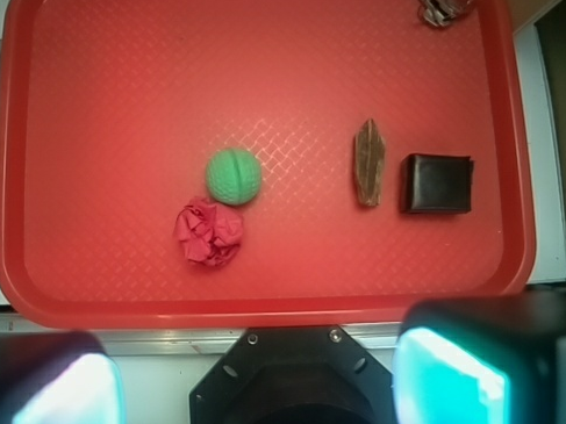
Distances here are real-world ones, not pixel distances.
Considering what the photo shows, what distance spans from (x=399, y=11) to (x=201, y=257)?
25.9 centimetres

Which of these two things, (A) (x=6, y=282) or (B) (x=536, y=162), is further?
(B) (x=536, y=162)

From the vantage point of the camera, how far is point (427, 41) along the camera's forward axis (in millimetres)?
321

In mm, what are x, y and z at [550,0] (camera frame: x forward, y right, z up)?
(264, 192, 152)

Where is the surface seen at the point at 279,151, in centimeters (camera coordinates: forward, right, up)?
(30.1, -0.3, 4.7)

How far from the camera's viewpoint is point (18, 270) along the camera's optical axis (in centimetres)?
27.1

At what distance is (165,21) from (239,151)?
0.132 meters

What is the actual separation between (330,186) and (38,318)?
241 millimetres

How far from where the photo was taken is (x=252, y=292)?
0.288 metres

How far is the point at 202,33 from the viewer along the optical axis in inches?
12.09

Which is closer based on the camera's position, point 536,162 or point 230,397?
point 230,397

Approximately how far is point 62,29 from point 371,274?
1.047ft

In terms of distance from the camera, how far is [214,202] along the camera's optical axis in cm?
28.4

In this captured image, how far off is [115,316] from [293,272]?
0.442 ft

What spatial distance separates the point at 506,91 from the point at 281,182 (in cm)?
19.3

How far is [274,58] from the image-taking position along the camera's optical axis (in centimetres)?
30.9

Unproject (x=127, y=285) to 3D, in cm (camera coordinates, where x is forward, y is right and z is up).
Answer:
(28.2, -11.8, -5.5)

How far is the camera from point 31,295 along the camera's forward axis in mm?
269

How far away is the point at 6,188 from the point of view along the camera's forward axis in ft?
0.884

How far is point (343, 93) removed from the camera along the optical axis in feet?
1.017
